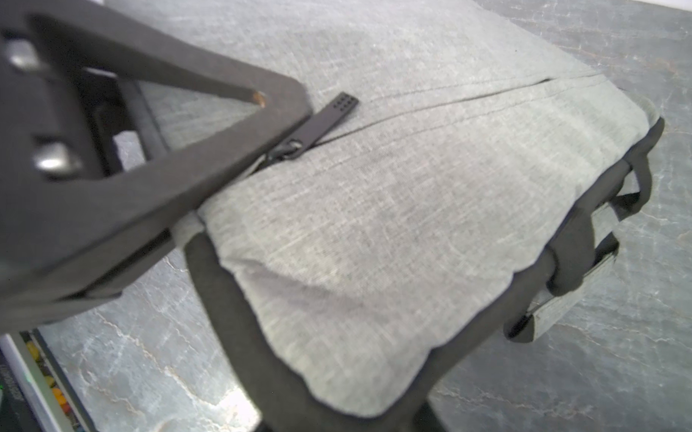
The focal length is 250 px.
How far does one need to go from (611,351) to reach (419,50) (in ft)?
0.783

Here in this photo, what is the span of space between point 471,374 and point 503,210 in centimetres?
15.1

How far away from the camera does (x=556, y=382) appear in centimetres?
18.3

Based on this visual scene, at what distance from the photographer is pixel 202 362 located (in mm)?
220

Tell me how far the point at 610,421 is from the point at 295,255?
248 millimetres

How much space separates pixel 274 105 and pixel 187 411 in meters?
0.244

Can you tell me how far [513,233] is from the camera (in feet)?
0.300

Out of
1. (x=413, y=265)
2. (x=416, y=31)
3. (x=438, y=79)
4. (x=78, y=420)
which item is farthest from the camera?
(x=78, y=420)

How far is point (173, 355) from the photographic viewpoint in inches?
8.87

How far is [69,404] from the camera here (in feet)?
0.723

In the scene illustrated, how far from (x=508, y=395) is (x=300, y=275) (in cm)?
20.5

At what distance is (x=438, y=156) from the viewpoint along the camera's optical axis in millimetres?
100

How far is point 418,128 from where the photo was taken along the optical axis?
0.105 m

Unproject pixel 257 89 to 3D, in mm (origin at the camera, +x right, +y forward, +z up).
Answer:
(-28, 81, 38)

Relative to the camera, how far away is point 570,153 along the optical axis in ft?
0.414

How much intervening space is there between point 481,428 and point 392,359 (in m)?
0.184

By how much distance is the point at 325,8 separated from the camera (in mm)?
132

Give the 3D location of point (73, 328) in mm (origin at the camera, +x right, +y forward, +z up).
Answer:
(-264, 247, -102)

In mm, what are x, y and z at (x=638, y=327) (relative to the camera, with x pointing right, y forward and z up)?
(217, 190, -77)

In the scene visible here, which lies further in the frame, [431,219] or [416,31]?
[416,31]

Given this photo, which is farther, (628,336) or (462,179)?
(628,336)

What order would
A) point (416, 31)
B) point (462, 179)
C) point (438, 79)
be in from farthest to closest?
point (416, 31) → point (438, 79) → point (462, 179)

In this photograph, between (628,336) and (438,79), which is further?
(628,336)
